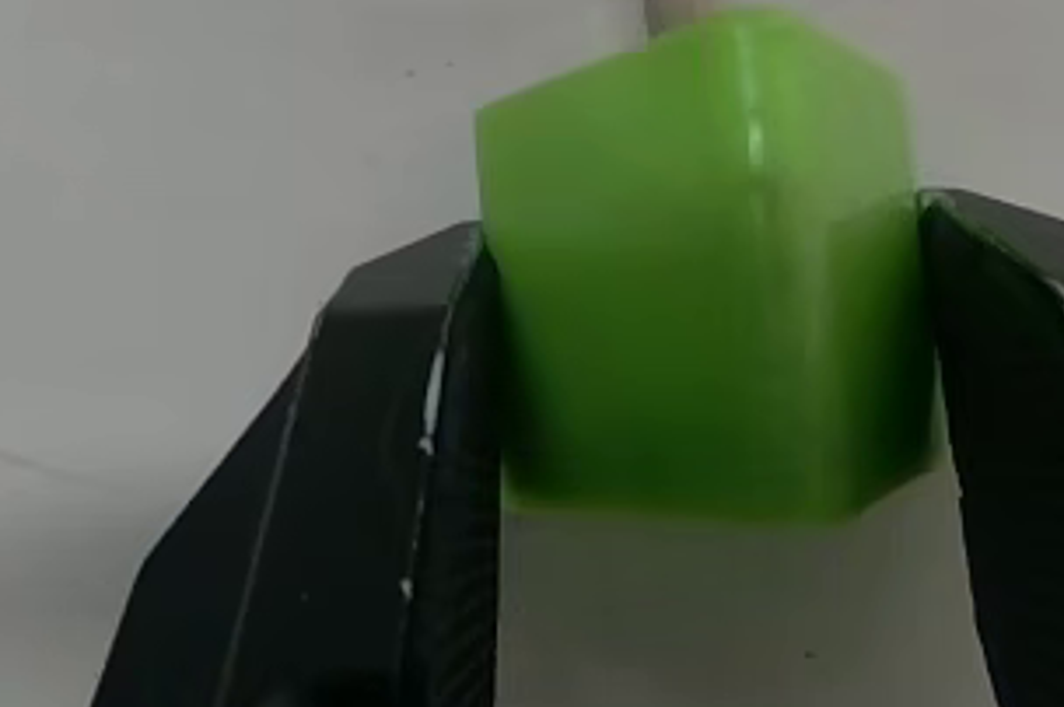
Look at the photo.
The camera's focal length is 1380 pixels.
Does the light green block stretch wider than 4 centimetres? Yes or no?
no
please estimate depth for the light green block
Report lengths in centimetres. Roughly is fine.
~8 centimetres
